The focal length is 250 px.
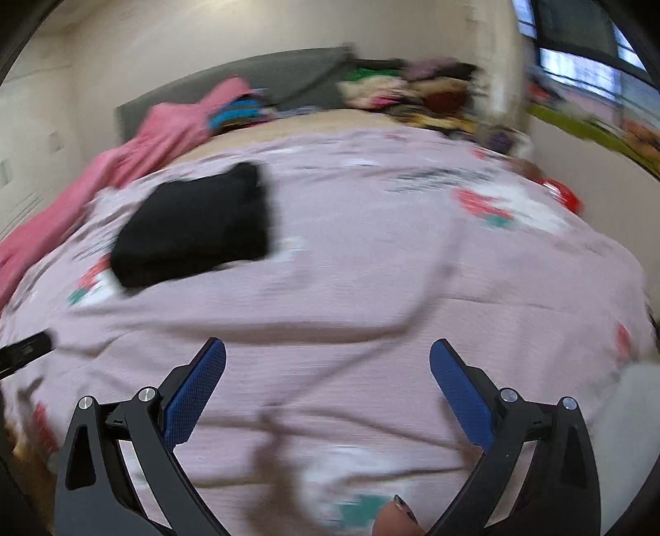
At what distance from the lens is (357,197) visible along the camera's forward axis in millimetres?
323

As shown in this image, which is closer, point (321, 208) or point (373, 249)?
point (373, 249)

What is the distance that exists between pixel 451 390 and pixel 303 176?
0.402 meters

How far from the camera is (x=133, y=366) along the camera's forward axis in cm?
14.3

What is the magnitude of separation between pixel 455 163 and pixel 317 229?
1.136 ft

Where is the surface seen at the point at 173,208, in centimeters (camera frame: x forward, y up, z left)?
(23.5, 6.9, 17.0)

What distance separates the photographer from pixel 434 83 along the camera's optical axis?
1286 millimetres

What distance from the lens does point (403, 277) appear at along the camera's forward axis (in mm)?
190

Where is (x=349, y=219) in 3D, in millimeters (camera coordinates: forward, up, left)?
(274, 56, -23)

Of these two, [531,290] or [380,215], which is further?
[380,215]

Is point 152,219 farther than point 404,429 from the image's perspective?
Yes

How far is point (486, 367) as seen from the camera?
0.418 feet

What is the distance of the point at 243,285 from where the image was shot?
0.205 meters

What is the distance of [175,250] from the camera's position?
0.720 feet

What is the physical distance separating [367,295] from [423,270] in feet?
0.171

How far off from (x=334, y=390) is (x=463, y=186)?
0.347 metres

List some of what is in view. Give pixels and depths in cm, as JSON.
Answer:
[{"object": "folded black garment", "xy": [193, 227], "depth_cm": 22.7}, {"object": "pink bedspread", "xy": [371, 268], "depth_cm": 20.4}]

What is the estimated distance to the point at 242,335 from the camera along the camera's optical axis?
167 mm
